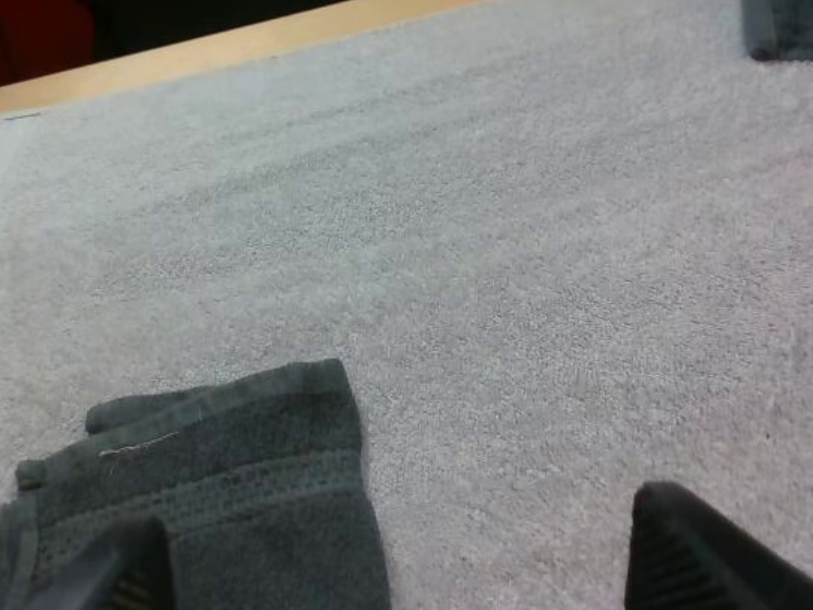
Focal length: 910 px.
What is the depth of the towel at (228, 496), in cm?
36.1
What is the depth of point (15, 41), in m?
1.156
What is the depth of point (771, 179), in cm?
45.2
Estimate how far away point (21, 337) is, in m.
0.457
